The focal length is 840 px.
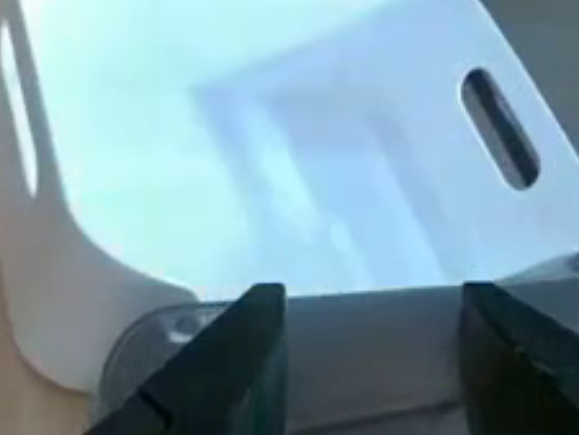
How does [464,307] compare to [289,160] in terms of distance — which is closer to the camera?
[464,307]

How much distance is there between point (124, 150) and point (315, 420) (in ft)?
0.394

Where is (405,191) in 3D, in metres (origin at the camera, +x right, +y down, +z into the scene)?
(0.051, -0.012, 0.363)

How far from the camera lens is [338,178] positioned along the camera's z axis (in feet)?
1.164

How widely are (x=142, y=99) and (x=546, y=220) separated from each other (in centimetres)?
16.2

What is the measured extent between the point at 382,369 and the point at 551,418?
221 millimetres

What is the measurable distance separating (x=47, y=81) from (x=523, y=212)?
0.186m

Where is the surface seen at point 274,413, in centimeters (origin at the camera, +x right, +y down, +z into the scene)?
(-0.2, 2.0, 8.9)

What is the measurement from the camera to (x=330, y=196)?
34.7cm

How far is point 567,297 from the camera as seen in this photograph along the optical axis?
26.8 cm

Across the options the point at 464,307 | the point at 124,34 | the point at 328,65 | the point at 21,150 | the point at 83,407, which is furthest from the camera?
the point at 328,65

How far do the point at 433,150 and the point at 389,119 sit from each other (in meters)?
0.029

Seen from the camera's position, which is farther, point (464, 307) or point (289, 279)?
point (289, 279)

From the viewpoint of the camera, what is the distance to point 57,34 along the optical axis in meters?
0.294

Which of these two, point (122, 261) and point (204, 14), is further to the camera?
point (204, 14)

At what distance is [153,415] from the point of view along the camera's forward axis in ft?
0.233

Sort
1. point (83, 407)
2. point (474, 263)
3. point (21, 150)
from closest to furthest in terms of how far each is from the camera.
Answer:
point (21, 150) → point (83, 407) → point (474, 263)

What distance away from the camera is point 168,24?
0.314 m

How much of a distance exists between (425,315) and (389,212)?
120mm

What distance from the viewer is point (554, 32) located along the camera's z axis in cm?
248.2

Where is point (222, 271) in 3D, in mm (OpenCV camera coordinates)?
(-24, 19, 300)

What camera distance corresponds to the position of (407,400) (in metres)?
0.304

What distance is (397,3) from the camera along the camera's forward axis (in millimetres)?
343
